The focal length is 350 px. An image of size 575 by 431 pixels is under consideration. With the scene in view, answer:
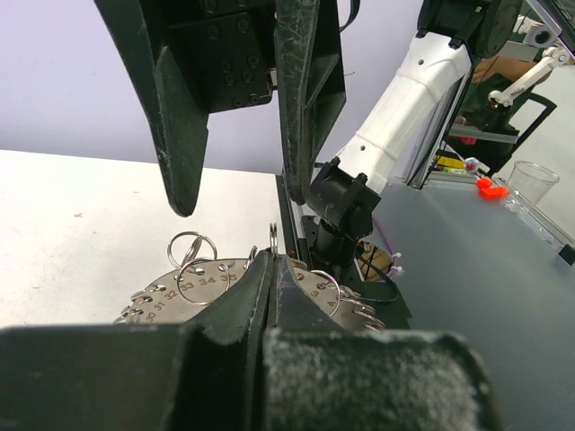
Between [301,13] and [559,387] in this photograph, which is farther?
[559,387]

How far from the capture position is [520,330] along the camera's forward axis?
48.8 centimetres

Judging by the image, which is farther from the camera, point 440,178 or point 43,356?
point 440,178

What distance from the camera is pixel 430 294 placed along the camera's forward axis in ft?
1.705

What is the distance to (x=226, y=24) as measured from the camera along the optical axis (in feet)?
0.536

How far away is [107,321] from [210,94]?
32.0 centimetres

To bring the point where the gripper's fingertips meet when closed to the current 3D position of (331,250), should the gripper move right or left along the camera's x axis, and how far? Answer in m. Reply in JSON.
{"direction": "right", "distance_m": 0.071}

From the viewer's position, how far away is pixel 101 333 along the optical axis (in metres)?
0.034

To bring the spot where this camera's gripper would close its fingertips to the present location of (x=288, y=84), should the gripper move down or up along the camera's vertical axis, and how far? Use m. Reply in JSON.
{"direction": "up", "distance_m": 0.069}

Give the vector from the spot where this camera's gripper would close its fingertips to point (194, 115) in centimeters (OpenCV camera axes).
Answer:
(-4.0, -6.8, 2.3)

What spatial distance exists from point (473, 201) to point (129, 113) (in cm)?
74.7

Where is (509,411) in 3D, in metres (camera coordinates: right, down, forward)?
(0.248, 0.212, 0.385)

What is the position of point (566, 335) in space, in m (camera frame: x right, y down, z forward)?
(0.398, 0.164, 0.495)

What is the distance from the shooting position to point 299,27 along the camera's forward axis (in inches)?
5.22

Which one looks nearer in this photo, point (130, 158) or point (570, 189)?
point (130, 158)

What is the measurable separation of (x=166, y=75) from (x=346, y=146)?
0.337m

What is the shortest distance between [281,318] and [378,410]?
0.052 m

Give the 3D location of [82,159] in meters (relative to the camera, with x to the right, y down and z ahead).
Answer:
(-0.388, -0.115, 0.667)

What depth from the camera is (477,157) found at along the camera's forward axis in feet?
4.615

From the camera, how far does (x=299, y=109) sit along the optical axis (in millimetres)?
137

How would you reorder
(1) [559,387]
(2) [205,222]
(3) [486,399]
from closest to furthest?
(3) [486,399]
(1) [559,387]
(2) [205,222]

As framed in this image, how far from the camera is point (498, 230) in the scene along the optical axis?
2.292 feet

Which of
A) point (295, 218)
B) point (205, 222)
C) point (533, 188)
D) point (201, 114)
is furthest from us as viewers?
point (533, 188)

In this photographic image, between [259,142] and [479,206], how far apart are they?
49.8 centimetres

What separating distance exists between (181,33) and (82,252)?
15.98 inches

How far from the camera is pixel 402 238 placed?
62.2 cm

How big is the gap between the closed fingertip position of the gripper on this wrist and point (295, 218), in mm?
470
